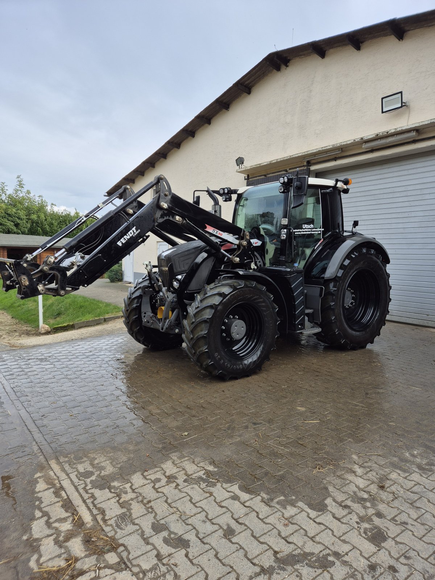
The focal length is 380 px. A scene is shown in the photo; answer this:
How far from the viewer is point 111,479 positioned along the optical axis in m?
2.82

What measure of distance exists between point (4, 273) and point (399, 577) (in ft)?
13.0

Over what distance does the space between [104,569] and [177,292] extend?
3.45 m

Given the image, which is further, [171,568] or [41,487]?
[41,487]

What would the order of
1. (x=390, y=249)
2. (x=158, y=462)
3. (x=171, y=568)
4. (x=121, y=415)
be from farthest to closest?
(x=390, y=249), (x=121, y=415), (x=158, y=462), (x=171, y=568)

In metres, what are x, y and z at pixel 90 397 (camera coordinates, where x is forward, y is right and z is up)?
(4.33, -1.43, -1.22)

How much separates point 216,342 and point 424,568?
9.33 feet

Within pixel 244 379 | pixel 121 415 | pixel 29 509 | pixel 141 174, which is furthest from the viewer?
pixel 141 174

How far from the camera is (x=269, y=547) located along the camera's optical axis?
7.11ft

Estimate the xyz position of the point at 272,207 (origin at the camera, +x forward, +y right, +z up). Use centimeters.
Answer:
(578, 83, 125)

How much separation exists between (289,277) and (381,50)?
6.13m

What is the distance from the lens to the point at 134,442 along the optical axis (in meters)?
3.34

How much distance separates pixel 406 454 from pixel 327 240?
3583 millimetres

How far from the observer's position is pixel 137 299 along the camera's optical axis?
5809 mm

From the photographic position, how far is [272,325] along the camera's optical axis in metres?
4.95

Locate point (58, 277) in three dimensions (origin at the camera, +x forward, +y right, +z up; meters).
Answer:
(3.98, -1.65, 0.13)

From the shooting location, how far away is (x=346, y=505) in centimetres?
250

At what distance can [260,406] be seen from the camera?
4.01m

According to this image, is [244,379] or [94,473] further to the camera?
[244,379]

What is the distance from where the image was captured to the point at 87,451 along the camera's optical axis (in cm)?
322

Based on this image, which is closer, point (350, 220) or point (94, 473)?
point (94, 473)

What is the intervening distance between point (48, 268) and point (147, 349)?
2737 mm

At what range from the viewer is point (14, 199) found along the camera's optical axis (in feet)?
190
